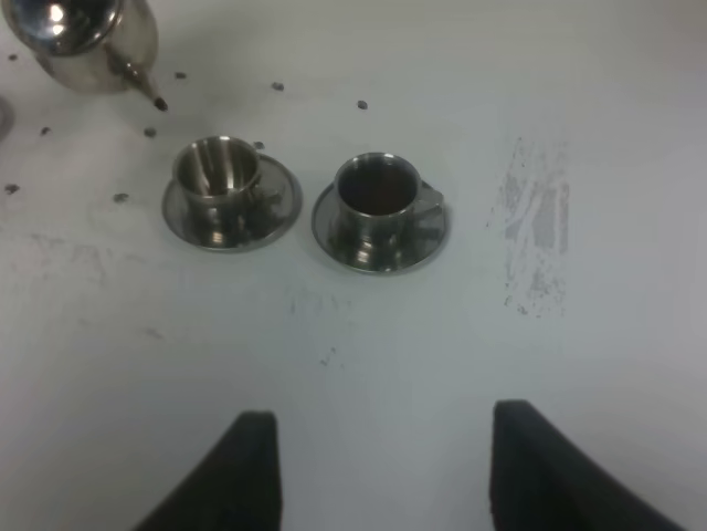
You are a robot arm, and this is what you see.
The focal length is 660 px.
> With pixel columns counted from the left edge, is the centre column minus the stainless steel teapot's column positive or negative?
positive
> Say someone nudges the stainless steel teapot straight toward the middle of the picture. Would it slide right or left?
right
> Scanning the photo bottom row first and moving up, which gets encountered earlier, the cup or the stainless steel teapot?
the cup
